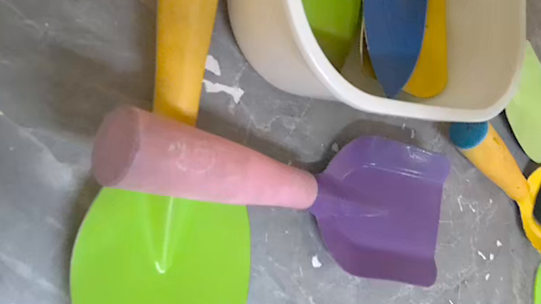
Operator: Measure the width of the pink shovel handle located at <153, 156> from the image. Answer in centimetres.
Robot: 2.4 cm, roughly.
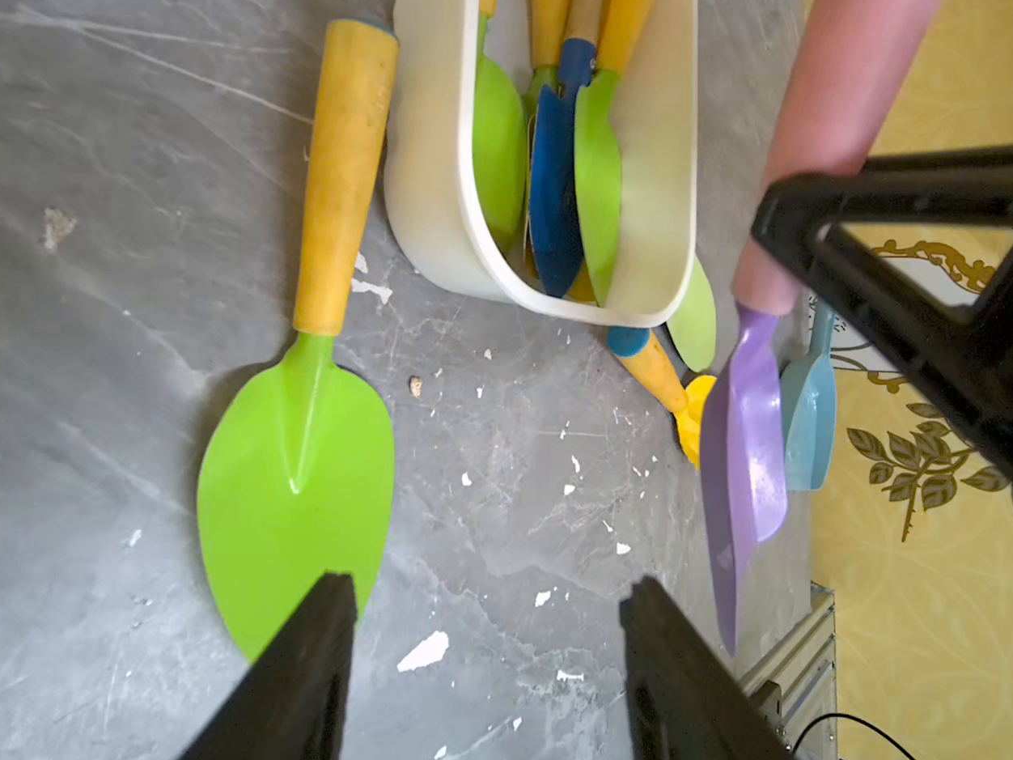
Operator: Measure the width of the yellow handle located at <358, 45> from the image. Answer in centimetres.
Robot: 2.3 cm, roughly.
